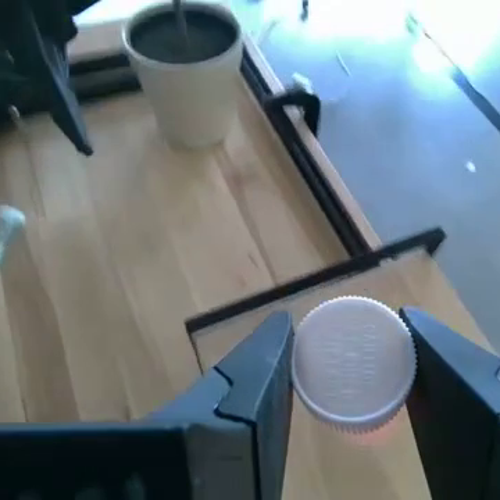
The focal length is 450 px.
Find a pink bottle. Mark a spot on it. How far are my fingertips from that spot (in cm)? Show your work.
Where the fingertips would meet: at (350, 327), depth ≈ 10.9 cm
Pink bottle: at (353, 360), depth ≈ 8.9 cm
Forward = object depth - fingertip depth = 8.9 - 10.9 = -2.0 cm
Right of the fingertips ≈ -0.1 cm
Down from the fingertips ≈ 0.3 cm
Total distance = √(forward² + right² + down²) = √((-2.0)² + (-0.1)² + 0.3²) = 2.0 cm
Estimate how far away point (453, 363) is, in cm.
7.6
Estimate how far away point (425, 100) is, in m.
2.019
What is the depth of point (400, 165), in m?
1.794
